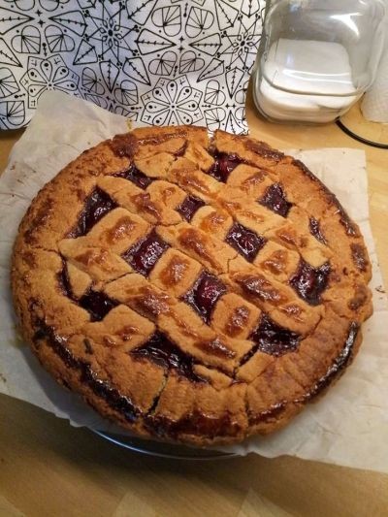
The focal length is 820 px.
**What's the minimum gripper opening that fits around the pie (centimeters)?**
26.0 cm

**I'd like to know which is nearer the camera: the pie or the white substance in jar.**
the pie

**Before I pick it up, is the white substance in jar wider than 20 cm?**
no

